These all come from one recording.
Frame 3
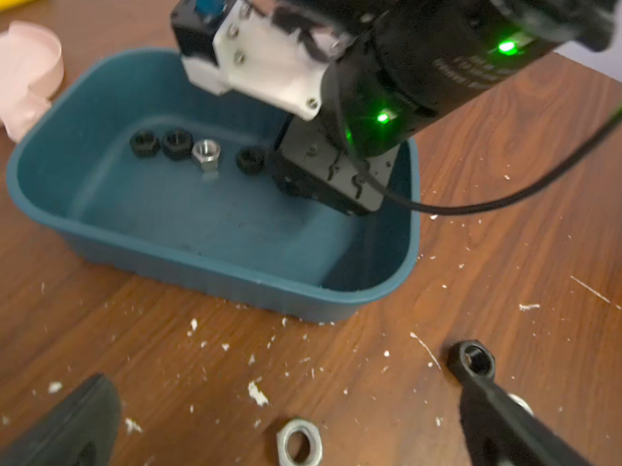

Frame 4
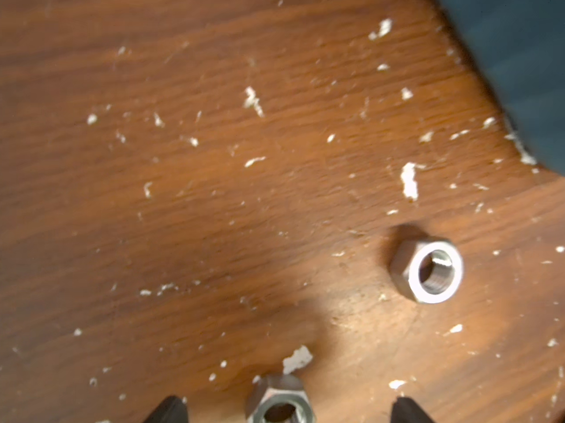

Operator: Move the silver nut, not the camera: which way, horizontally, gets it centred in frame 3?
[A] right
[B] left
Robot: A
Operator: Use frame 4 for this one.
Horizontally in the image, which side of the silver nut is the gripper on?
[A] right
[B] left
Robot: B
